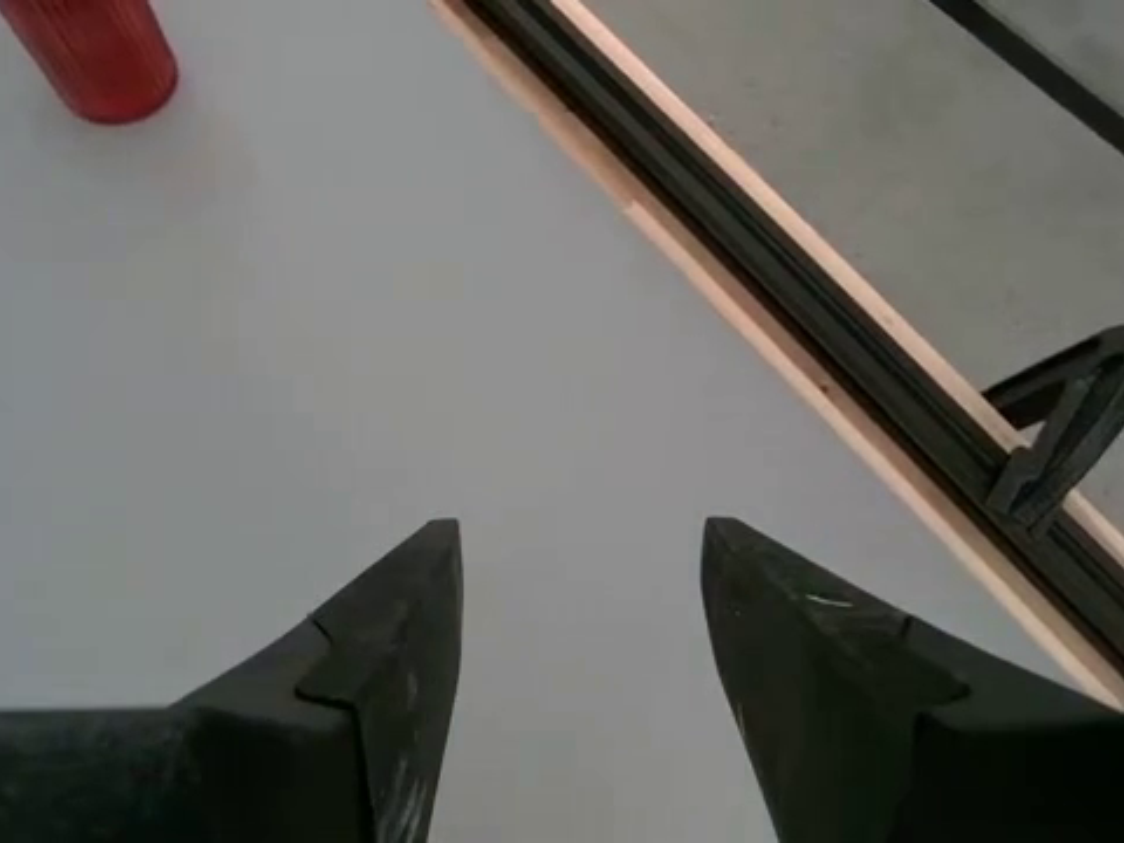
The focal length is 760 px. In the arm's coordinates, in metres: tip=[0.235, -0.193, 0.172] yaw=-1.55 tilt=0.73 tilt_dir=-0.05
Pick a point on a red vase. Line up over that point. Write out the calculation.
Red vase: at (92, 38)
Spot straight below the gripper: (511, 651)
Offset right in the picture ≈ -0.164 m
Offset up in the picture ≈ 0.220 m
Picture right, in the arm's axes = (cos(yaw), sin(yaw)) = (cos(-1.55), sin(-1.55)) = (0.021, -1.000)
Picture up, in the arm's axes = (-sin(yaw), cos(yaw)) = (1.000, 0.021)
Move = offset right × picture right + offset up × picture up = -0.164 × (0.021, -1.000) + 0.220 × (1.000, 0.021) = (0.217, 0.169) m
Goal = tip + move = (0.235, -0.193) + (0.217, 0.169) = (0.452, -0.024) m
Length of the move = √(0.217² + 0.169²) = 0.275 m
Lined up to begin with (within 0.02 m)? 0.275 ≥ 0.02, so no
